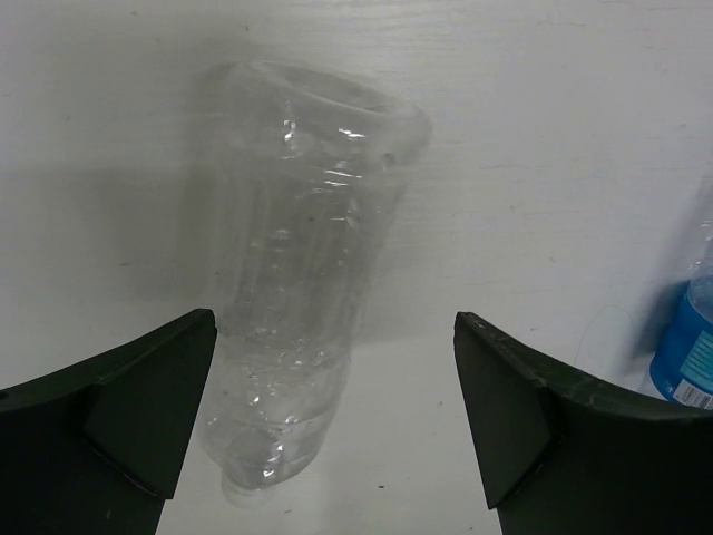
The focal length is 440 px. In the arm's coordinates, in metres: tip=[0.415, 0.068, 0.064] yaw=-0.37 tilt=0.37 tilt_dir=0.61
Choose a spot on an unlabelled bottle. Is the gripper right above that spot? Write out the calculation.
Unlabelled bottle: pixel (300, 268)
Going straight down, the gripper lands at: (311, 243)
Offset right in the picture ≈ -0.006 m
Offset up in the picture ≈ -0.013 m
Picture right, in the arm's axes = (cos(yaw), sin(yaw)) = (cos(-0.37), sin(-0.37)) = (0.932, -0.362)
Picture up, in the arm's axes = (-sin(yaw), cos(yaw)) = (0.362, 0.932)
Move = offset right × picture right + offset up × picture up = -0.006 × (0.932, -0.362) + (-0.013) × (0.362, 0.932) = (-0.010, -0.010) m
New position = tip + move = (0.415, 0.068) + (-0.010, -0.010) = (0.405, 0.058) m
Distance to move = √((-0.010)² + (-0.010)²) = 0.014 m
Lined up (within 0.02 m)? 0.014 < 0.02, so yes
